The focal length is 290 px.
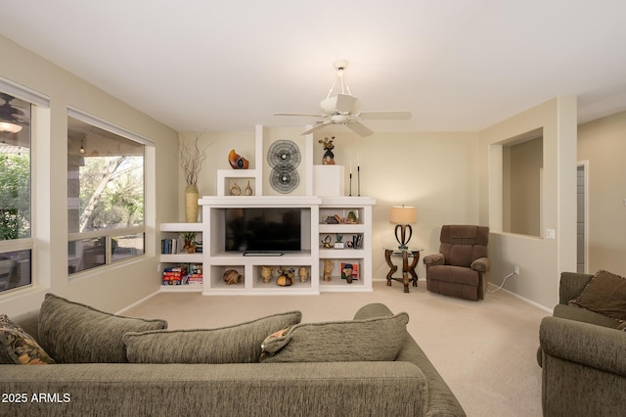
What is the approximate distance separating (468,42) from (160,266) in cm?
478

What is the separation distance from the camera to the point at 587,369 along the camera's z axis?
149 cm

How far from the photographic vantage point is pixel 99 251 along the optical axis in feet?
11.3

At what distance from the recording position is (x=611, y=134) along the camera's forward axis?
13.2 ft

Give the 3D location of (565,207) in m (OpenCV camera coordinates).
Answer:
(2.98, -0.02, 3.41)

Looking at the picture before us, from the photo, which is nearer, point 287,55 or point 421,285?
point 287,55

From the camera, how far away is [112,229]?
12.0 ft

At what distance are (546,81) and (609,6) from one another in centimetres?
122

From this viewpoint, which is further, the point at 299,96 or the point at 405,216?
the point at 405,216

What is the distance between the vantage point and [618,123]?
3936 mm

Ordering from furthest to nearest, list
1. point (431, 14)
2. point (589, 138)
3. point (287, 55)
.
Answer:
point (589, 138) > point (287, 55) > point (431, 14)

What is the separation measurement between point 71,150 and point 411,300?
4.44m

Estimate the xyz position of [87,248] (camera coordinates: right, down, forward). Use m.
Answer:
(-2.56, 0.45, 3.28)

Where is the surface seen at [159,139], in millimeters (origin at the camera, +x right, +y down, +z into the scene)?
(-2374, -1069, 4480)

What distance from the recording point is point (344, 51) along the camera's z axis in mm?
2424

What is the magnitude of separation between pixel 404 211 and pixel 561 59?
2508mm

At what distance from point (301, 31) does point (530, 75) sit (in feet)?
7.80

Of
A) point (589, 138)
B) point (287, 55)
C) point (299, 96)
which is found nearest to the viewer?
point (287, 55)

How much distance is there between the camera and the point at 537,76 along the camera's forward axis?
9.54 feet

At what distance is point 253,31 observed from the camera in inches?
84.9

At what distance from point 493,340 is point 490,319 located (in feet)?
1.90

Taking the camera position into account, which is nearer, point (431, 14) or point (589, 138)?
point (431, 14)

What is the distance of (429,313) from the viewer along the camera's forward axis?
348cm
